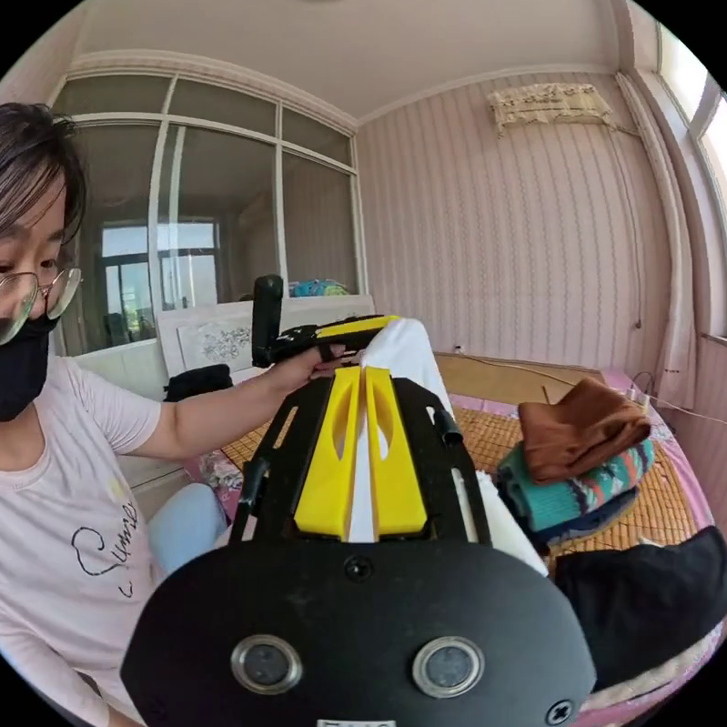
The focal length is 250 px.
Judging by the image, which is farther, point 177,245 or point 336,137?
point 336,137

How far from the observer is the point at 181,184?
3.931ft

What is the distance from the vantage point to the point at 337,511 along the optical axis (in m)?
0.06

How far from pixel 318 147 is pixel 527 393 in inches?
106.43

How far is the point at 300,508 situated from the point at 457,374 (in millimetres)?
1583

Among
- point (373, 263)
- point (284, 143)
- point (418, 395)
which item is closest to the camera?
point (418, 395)

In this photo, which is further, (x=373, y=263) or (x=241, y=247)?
(x=373, y=263)

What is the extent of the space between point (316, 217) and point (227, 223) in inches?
35.81

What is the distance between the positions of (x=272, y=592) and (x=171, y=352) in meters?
1.70

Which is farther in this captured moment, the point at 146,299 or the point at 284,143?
the point at 284,143

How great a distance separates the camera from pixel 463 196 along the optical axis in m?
1.73

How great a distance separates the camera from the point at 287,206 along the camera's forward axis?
6.360ft

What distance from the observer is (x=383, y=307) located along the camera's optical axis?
2.53 m

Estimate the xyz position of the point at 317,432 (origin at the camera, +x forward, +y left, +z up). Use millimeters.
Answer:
(82, 15, -23)

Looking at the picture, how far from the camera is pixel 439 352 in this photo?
210.3 cm

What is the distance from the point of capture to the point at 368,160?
2.20m

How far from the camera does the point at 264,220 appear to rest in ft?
5.81

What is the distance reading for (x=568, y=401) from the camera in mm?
537

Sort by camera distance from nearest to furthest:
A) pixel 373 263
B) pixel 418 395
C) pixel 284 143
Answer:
pixel 418 395, pixel 284 143, pixel 373 263

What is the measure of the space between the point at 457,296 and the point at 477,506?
2167 millimetres

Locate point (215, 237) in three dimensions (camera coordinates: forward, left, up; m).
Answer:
(1.515, 1.049, 0.897)

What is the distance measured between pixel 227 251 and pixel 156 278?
0.57 m

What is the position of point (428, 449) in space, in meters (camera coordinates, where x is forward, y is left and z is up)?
(0.076, -0.020, -0.027)
